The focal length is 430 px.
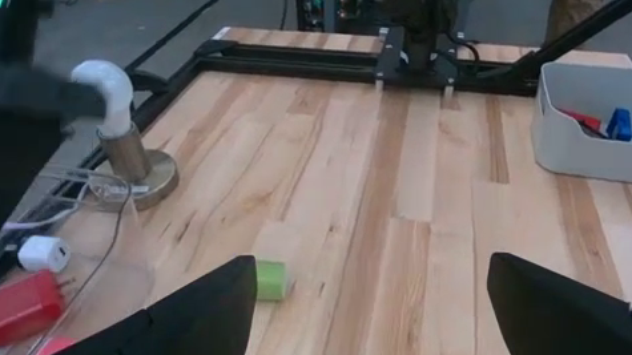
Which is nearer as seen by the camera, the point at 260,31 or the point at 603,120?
the point at 603,120

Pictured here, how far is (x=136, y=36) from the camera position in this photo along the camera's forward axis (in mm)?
3321

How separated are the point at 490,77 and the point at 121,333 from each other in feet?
2.295

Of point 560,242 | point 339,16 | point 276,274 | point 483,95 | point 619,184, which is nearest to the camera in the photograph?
point 276,274

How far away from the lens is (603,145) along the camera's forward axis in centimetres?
47.1

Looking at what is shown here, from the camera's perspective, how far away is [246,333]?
96mm

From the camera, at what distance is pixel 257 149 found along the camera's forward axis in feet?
1.937

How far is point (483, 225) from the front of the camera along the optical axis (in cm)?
45.7

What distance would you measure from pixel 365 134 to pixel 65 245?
383 mm

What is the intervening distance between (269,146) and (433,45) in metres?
0.300

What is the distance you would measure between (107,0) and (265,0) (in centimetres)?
145.6

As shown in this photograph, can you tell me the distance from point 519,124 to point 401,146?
0.184 m

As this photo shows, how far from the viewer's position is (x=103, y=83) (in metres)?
0.443

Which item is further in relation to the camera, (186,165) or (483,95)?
(483,95)

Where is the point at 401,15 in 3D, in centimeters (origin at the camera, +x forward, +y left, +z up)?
(61.2, -12.1, 22.9)

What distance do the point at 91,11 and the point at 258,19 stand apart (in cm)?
151.9

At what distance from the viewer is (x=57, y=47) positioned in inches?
126.89

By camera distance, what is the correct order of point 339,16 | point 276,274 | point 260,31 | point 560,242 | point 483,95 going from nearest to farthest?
1. point 276,274
2. point 560,242
3. point 483,95
4. point 260,31
5. point 339,16

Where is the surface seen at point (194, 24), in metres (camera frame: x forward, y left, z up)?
(3.448, 0.933, 1.183)

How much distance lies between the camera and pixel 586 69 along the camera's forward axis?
1.820 ft

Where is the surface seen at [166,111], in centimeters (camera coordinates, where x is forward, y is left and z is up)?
(68.5, 22.9, 10.2)

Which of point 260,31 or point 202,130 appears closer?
point 202,130

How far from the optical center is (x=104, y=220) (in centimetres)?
49.6
